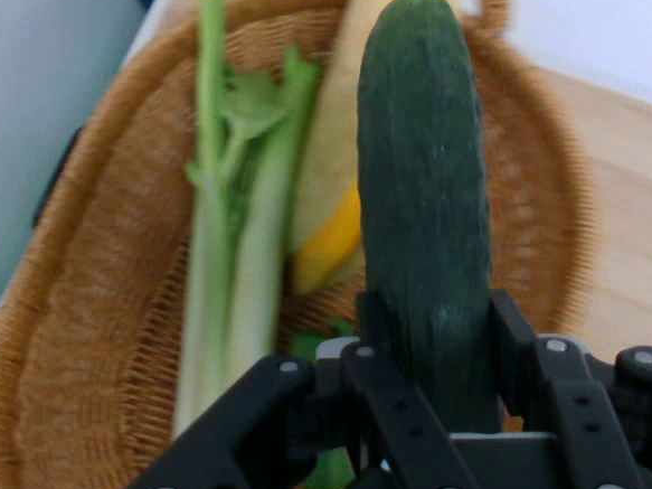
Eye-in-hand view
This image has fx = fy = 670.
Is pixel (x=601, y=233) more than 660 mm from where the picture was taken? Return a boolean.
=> False
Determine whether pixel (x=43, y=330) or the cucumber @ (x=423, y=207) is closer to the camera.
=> The cucumber @ (x=423, y=207).
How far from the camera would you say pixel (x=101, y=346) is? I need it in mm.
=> About 396 mm.
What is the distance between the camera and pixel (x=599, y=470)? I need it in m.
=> About 0.098 m.
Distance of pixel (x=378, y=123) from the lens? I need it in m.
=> About 0.172 m.
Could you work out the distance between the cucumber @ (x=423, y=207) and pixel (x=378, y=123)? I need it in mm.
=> About 25 mm.
